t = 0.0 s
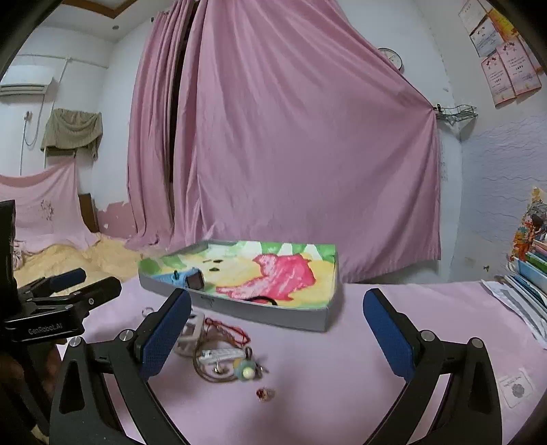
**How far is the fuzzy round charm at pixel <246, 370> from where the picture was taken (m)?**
0.166

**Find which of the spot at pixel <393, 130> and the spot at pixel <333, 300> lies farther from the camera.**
spot at pixel <393, 130>

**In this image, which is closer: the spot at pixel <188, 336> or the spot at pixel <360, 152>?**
spot at pixel <188, 336>

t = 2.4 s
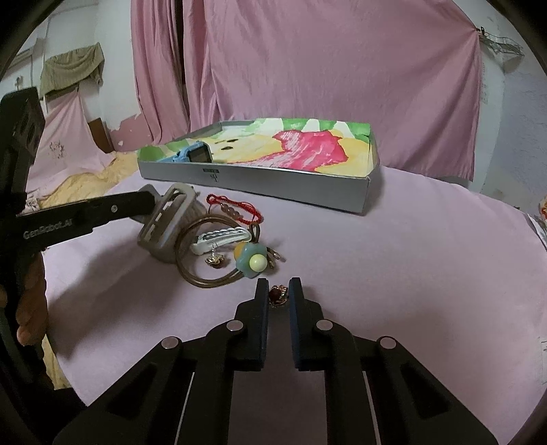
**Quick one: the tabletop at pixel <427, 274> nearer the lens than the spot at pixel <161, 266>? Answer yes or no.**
yes

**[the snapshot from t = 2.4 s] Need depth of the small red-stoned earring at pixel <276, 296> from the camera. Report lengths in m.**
0.122

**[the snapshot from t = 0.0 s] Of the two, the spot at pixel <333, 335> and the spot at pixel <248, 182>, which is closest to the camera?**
spot at pixel <333, 335>

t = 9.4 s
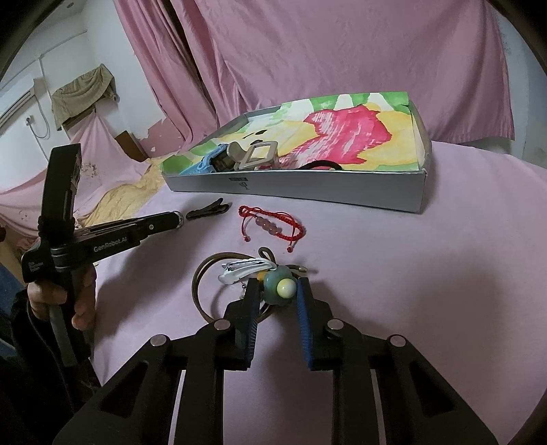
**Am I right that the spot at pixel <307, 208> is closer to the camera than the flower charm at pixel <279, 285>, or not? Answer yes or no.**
no

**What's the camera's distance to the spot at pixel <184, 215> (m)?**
0.242

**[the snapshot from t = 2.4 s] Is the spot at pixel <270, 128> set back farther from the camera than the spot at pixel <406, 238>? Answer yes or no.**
yes

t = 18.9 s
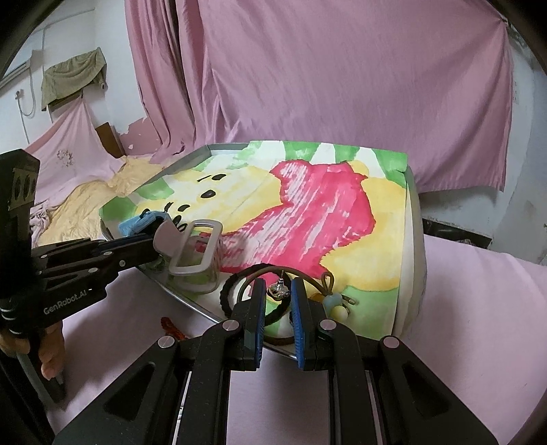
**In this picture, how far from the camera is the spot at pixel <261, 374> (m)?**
0.111

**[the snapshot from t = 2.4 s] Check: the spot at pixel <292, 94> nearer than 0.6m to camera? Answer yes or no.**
no

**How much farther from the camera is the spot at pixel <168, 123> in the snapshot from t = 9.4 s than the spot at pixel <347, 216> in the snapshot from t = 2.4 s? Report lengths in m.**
1.374

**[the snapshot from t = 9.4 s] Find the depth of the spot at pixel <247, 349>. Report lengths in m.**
0.067

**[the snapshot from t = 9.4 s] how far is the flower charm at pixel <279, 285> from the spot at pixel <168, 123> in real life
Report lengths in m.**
2.025

